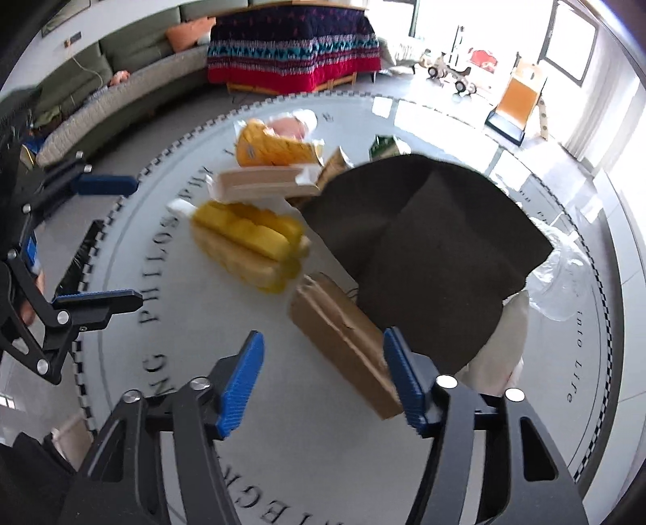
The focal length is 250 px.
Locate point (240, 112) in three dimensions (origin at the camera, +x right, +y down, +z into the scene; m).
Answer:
(-0.153, -0.291, 0.363)

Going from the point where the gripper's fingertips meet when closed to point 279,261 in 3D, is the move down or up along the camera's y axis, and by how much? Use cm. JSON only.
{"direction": "up", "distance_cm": 4.4}

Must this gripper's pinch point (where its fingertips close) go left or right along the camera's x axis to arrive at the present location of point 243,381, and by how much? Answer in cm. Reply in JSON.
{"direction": "left", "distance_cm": 3.1}

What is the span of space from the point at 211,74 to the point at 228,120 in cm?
148.8

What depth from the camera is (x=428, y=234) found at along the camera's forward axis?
144mm

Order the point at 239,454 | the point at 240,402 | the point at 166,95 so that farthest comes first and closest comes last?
the point at 166,95 > the point at 239,454 > the point at 240,402

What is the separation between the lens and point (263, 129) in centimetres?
20.2

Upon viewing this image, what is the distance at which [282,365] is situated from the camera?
17.2 cm

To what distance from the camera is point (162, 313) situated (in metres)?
0.182

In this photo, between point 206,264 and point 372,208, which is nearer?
point 372,208

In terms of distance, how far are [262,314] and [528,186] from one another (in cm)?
46.6

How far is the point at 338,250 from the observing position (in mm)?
169

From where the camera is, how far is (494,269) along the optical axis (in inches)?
5.45

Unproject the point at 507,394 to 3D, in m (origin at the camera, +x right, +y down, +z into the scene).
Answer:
(0.061, 0.041, 0.058)

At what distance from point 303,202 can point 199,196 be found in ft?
0.481

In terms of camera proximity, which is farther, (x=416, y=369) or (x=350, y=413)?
(x=350, y=413)

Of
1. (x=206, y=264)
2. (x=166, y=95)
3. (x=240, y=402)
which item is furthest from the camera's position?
(x=166, y=95)

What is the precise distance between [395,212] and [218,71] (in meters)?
1.794

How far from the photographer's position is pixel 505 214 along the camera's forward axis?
0.443 feet

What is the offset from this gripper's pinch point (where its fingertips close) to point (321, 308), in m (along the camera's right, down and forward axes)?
(-0.003, -0.015, 0.016)

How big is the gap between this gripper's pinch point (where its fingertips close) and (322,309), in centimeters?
2.1

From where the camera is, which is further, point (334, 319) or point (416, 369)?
point (334, 319)

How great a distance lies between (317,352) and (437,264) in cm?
10.5

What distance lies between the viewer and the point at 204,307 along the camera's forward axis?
189 millimetres

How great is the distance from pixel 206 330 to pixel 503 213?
241mm

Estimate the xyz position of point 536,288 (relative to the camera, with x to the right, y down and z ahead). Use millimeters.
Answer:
(259, 20, 217)

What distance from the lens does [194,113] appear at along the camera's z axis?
1212 millimetres
